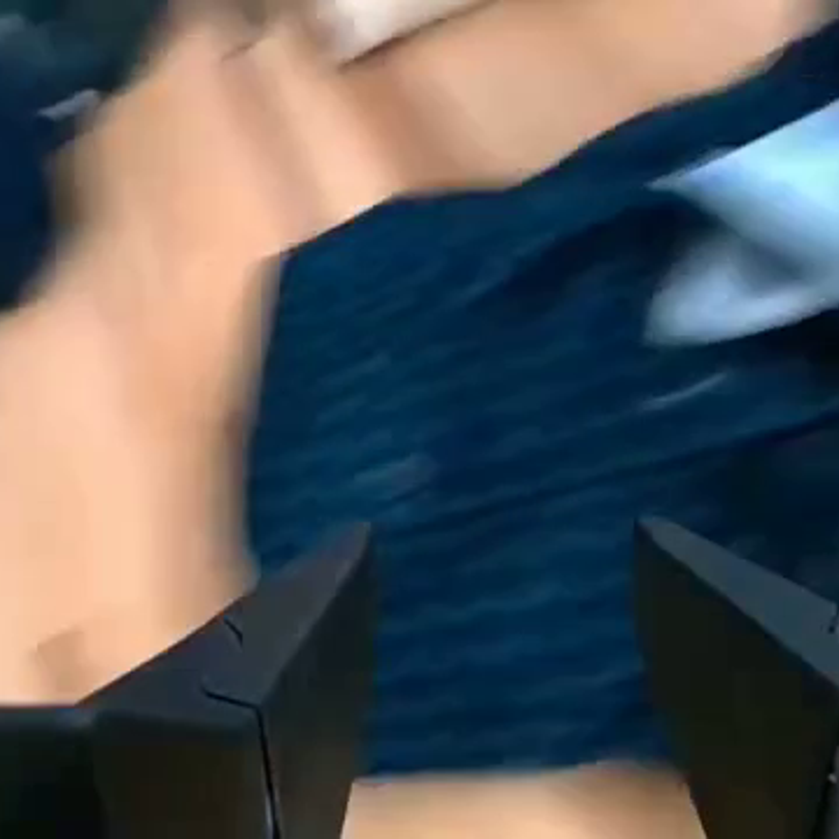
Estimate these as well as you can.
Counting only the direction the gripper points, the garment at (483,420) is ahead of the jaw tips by 5.6 inches.
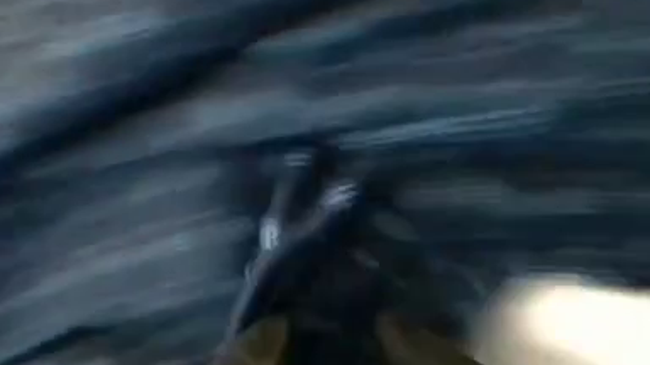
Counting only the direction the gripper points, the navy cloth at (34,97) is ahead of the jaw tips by 1.2 inches.
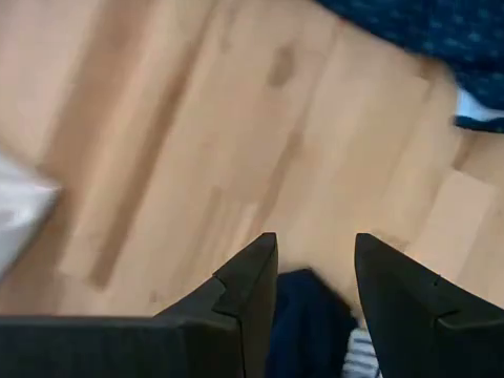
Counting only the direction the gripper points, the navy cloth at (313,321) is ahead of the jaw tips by 4.0 inches.
